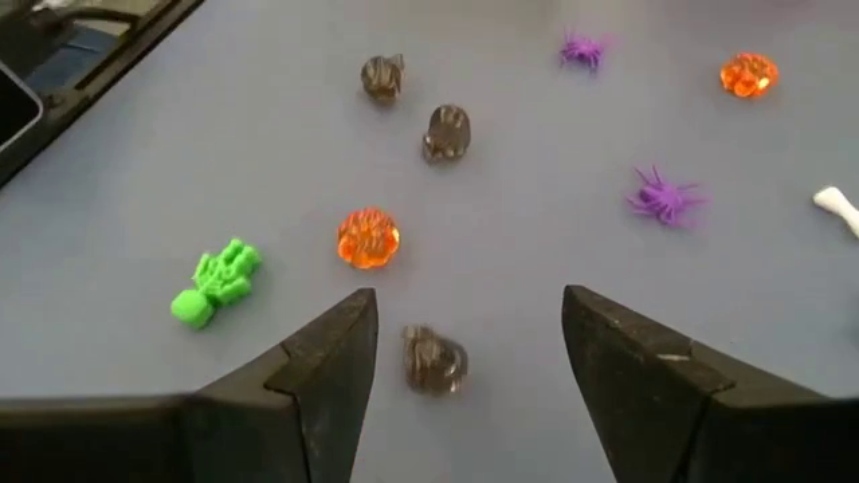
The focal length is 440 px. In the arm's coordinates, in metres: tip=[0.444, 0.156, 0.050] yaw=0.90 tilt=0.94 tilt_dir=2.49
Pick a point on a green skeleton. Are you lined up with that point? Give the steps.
Green skeleton: at (215, 283)
Going straight down, the gripper lands at: (462, 364)
Error right in the picture ≈ -0.087 m
Error up in the picture ≈ 0.027 m
Picture right, in the arm's axes = (cos(yaw), sin(yaw)) = (cos(0.90), sin(0.90)) = (0.622, 0.783)
Picture up, in the arm's axes = (-sin(yaw), cos(yaw)) = (-0.783, 0.622)
Move = error right × picture right + error up × picture up = -0.087 × (0.622, 0.783) + 0.027 × (-0.783, 0.622) = (-0.075, -0.051) m
Goal = tip + move = (0.444, 0.156) + (-0.075, -0.051) = (0.369, 0.105) m
Distance to move = √((-0.075)² + (-0.051)²) = 0.091 m
Lined up (within 0.02 m)? 0.091 ≥ 0.02, so no
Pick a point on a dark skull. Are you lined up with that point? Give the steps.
Dark skull: at (435, 361)
Going straight down, the gripper lands at: (462, 364)
Error right in the picture ≈ -0.009 m
Error up in the picture ≈ 0.000 m
Picture right, in the arm's axes = (cos(yaw), sin(yaw)) = (cos(0.90), sin(0.90)) = (0.622, 0.783)
Picture up, in the arm's axes = (-sin(yaw), cos(yaw)) = (-0.783, 0.622)
Move = error right × picture right + error up × picture up = -0.009 × (0.622, 0.783) + 0.000 × (-0.783, 0.622) = (-0.006, -0.007) m
Goal = tip + move = (0.444, 0.156) + (-0.006, -0.007) = (0.438, 0.149) m
Distance to move = √((-0.006)² + (-0.007)²) = 0.009 m
Lined up (within 0.02 m)? 0.009 < 0.02, so yes
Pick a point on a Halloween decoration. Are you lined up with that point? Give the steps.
Halloween decoration: at (368, 238)
Going straight down, the gripper lands at: (462, 364)
Error right in the picture ≈ -0.034 m
Error up in the picture ≈ 0.047 m
Picture right, in the arm's axes = (cos(yaw), sin(yaw)) = (cos(0.90), sin(0.90)) = (0.622, 0.783)
Picture up, in the arm's axes = (-sin(yaw), cos(yaw)) = (-0.783, 0.622)
Move = error right × picture right + error up × picture up = -0.034 × (0.622, 0.783) + 0.047 × (-0.783, 0.622) = (-0.058, 0.003) m
Goal = tip + move = (0.444, 0.156) + (-0.058, 0.003) = (0.386, 0.159) m
Distance to move = √((-0.058)² + 0.003²) = 0.058 m
Lined up (within 0.02 m)? 0.058 ≥ 0.02, so no
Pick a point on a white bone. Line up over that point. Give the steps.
White bone: at (836, 203)
Going straight down, the gripper lands at: (462, 364)
Error right in the picture ≈ 0.156 m
Error up in the picture ≈ 0.067 m
Picture right, in the arm's axes = (cos(yaw), sin(yaw)) = (cos(0.90), sin(0.90)) = (0.622, 0.783)
Picture up, in the arm's axes = (-sin(yaw), cos(yaw)) = (-0.783, 0.622)
Move = error right × picture right + error up × picture up = 0.156 × (0.622, 0.783) + 0.067 × (-0.783, 0.622) = (0.045, 0.164) m
Goal = tip + move = (0.444, 0.156) + (0.045, 0.164) = (0.489, 0.320) m
Distance to move = √(0.045² + 0.164²) = 0.170 m
Lined up to begin with (within 0.02 m)? 0.170 ≥ 0.02, so no
